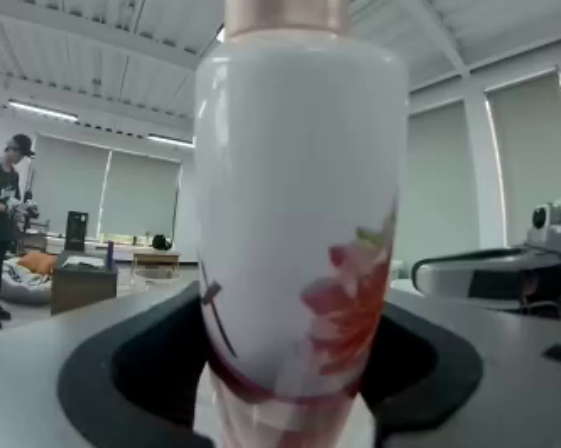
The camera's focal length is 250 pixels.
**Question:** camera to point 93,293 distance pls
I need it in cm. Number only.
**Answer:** 171.0

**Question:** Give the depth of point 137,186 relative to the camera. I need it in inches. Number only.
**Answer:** 222.2

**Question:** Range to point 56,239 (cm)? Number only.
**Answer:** 465.8

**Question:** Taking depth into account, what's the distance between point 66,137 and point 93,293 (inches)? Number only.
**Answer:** 190.9

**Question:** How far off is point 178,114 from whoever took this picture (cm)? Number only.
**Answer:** 398.5

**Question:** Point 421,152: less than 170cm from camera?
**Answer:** No

